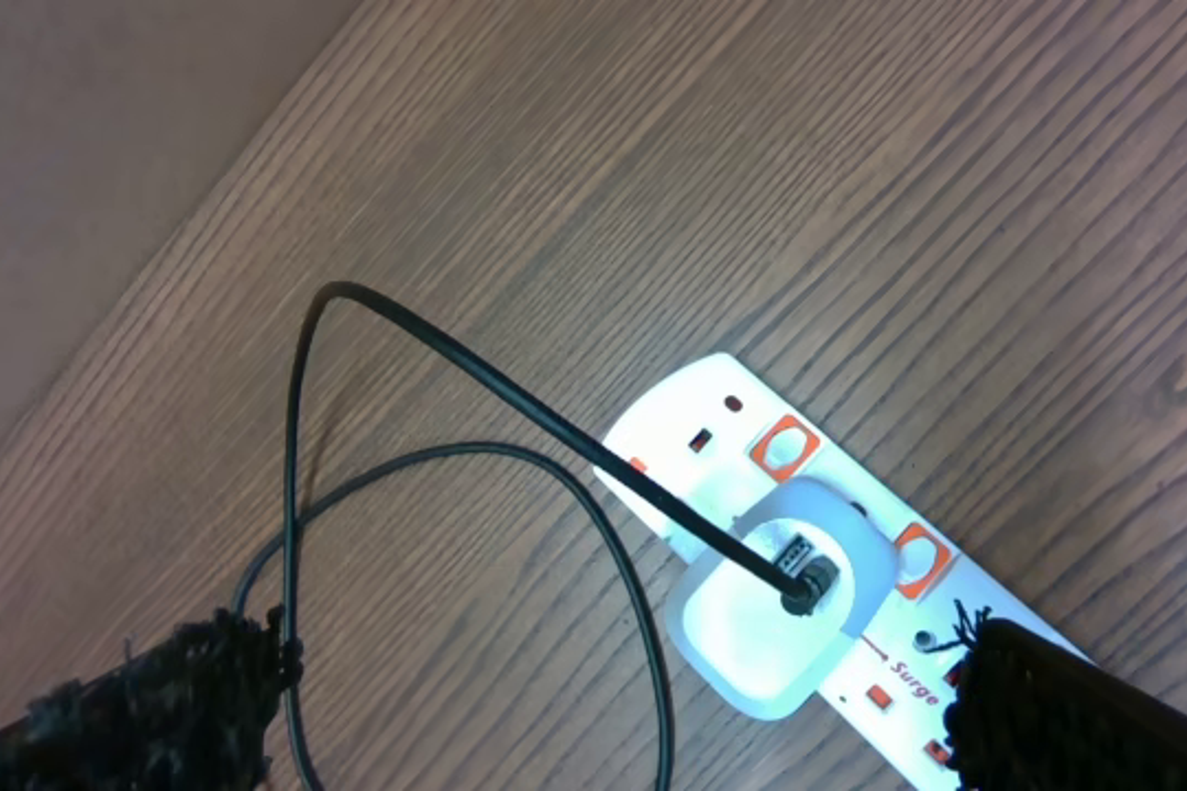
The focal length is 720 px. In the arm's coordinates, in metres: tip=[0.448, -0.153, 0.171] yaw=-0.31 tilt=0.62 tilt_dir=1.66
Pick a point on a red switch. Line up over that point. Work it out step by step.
Red switch: pixel (919, 565)
Spot straight below the gripper: (733, 564)
Offset right in the image ≈ 0.055 m
Offset up in the image ≈ -0.001 m
Image right, in the arm's axes = (cos(yaw), sin(yaw)) = (cos(-0.31), sin(-0.31)) = (0.952, -0.305)
Image up, in the arm's axes = (-sin(yaw), cos(yaw)) = (0.305, 0.952)
Move = offset right × image right + offset up × image up = 0.055 × (0.952, -0.305) + (-0.001) × (0.305, 0.952) = (0.052, -0.018) m
Goal = tip + move = (0.448, -0.153) + (0.052, -0.018) = (0.500, -0.171) m
Distance to move = √(0.052² + (-0.018)²) = 0.055 m
Lined up already (within 0.02 m)? 0.055 ≥ 0.02, so no
